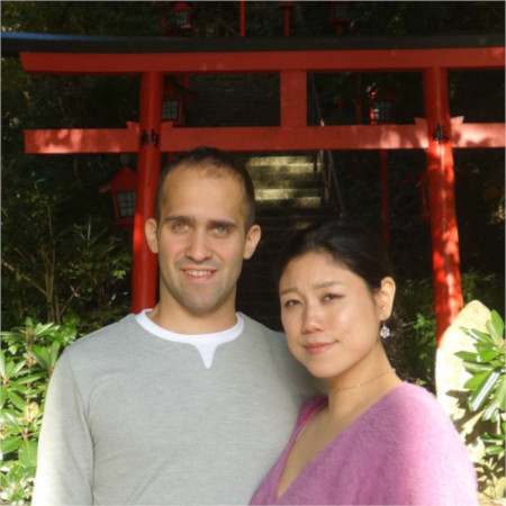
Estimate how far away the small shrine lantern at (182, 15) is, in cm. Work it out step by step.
Opposite edges: (180, 1), (182, 30)
True span ≈ 40.5 cm
Span in the image = √((182 - 180)² + (30 - 1)²) = 29 px
Focal length ≈ 810 px
Depth = focal length · true span / span in the image = 810 · 40.5 / 29 = 1131.2 cm
